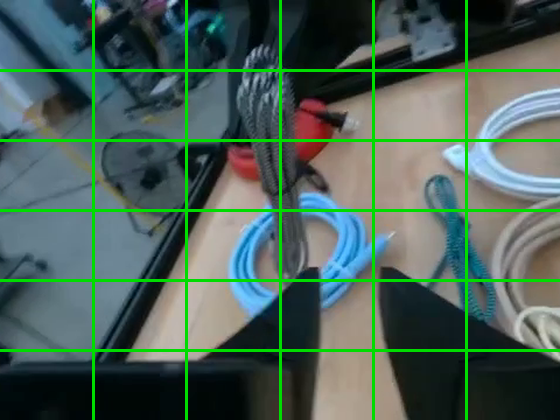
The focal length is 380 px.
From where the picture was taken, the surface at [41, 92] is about 559 cm away.
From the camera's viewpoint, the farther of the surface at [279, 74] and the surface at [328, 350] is the surface at [328, 350].
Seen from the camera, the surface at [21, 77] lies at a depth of 544 cm.
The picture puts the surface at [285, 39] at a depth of 15 cm.
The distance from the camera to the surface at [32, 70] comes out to 543 cm.
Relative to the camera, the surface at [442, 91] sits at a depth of 44 cm.
